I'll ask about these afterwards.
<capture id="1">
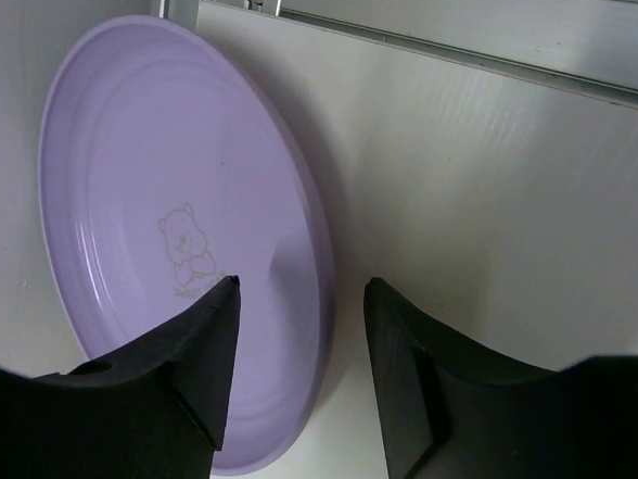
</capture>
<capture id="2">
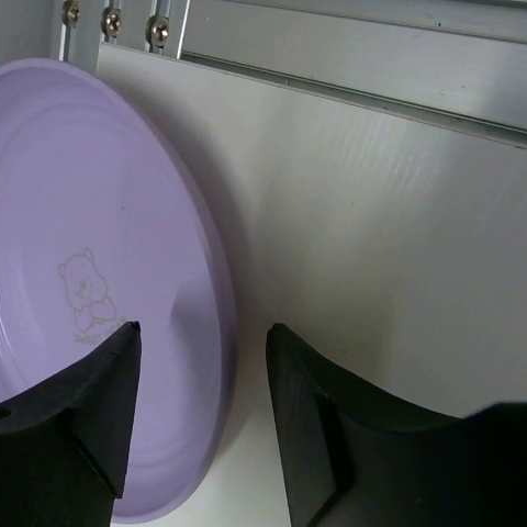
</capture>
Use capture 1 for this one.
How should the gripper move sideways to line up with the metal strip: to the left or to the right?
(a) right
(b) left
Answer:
a
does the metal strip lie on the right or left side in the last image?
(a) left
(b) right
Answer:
b
